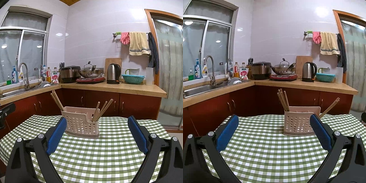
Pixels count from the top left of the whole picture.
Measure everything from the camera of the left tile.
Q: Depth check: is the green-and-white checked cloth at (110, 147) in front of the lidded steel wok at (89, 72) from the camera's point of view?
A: yes
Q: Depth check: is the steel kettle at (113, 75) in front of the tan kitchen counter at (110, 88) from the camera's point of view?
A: no
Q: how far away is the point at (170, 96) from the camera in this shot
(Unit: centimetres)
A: approximately 101.9 centimetres
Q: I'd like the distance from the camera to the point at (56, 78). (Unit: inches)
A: approximately 50.0 inches
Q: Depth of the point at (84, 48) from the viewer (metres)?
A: approximately 1.431 metres
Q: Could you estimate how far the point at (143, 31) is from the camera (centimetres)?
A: approximately 86.7 centimetres
